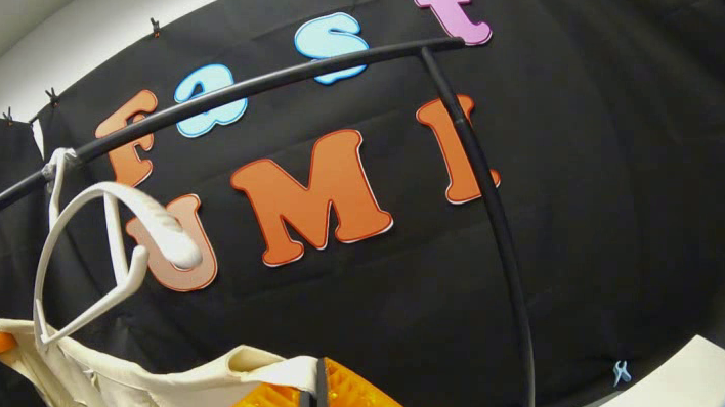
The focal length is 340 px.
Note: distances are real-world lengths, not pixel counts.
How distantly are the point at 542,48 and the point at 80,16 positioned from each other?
2018 millimetres

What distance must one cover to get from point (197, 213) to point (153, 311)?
1.396 feet

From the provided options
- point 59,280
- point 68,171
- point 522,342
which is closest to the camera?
point 68,171

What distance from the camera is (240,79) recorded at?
0.849 m

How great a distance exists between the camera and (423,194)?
78.7cm

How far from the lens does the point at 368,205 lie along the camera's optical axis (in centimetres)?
78.1

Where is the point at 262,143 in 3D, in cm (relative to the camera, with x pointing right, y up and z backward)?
(-25.1, 17.6, -79.3)

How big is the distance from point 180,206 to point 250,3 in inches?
31.99

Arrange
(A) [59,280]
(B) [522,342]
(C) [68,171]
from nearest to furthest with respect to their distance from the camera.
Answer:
(C) [68,171], (B) [522,342], (A) [59,280]

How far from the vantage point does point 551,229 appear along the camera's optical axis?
81.1 centimetres

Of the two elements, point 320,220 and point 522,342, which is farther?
point 320,220

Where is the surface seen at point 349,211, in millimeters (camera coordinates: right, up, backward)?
(-30, -21, -780)

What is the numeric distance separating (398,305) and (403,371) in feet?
0.820

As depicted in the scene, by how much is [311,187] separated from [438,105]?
0.406 meters

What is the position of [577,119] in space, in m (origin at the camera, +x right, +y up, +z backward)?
(0.689, 0.297, -0.837)

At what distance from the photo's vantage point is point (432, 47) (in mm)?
348

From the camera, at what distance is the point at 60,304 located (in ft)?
2.347

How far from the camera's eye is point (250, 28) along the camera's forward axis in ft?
2.838

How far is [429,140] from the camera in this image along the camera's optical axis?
796 millimetres

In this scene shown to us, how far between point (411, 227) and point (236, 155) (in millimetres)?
490

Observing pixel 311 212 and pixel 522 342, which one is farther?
pixel 311 212

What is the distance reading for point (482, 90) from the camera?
831 mm

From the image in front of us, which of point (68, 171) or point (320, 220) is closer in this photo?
point (68, 171)
